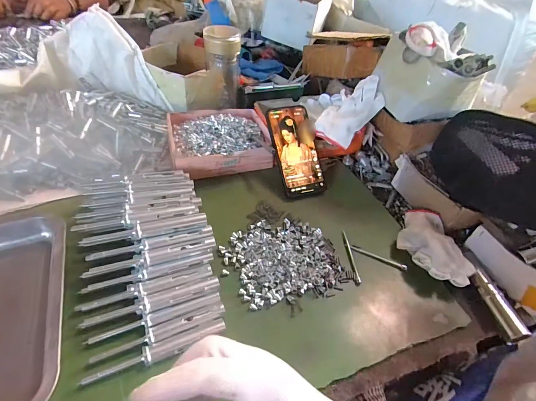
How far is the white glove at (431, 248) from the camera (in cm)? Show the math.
Edges: (405, 213), (474, 273)
Actual span across the line of sight ≈ 13.1 cm
Span in pixels = sqrt((474 - 405)^2 + (273 - 213)^2) = 91 px
Focal length ≈ 310 px
Depth = focal length * actual span / span in pixels = 310 * 13.1 / 91 = 44.6 cm
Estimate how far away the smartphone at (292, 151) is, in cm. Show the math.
Edges: (283, 106), (307, 195)
Actual span across the line of sight ≈ 15.9 cm
Span in pixels = sqrt((307 - 283)^2 + (195 - 106)^2) = 92 px
Depth = focal length * actual span / span in pixels = 310 * 15.9 / 92 = 53.6 cm
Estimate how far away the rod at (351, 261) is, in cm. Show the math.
Edges: (343, 231), (359, 285)
Actual span across the line of sight ≈ 8.2 cm
Span in pixels = sqrt((359 - 343)^2 + (285 - 231)^2) = 56 px
Depth = focal length * actual span / span in pixels = 310 * 8.2 / 56 = 45.4 cm
